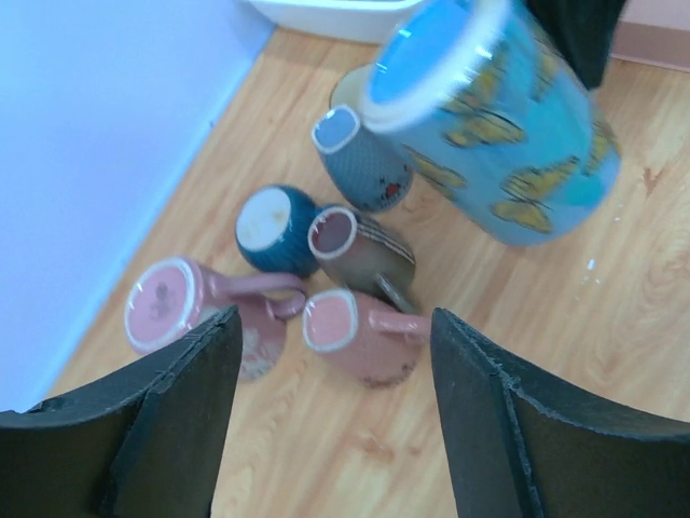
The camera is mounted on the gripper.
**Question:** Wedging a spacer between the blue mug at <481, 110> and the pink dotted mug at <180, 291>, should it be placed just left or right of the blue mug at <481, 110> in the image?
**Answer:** left

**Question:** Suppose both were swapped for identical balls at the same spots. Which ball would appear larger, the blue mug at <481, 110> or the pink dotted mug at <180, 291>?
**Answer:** the blue mug

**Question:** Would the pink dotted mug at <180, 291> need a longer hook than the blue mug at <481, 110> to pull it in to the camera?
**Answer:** yes

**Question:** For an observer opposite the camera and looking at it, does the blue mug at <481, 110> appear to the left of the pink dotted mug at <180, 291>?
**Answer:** yes

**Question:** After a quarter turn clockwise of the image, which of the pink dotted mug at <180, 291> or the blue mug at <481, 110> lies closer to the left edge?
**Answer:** the pink dotted mug

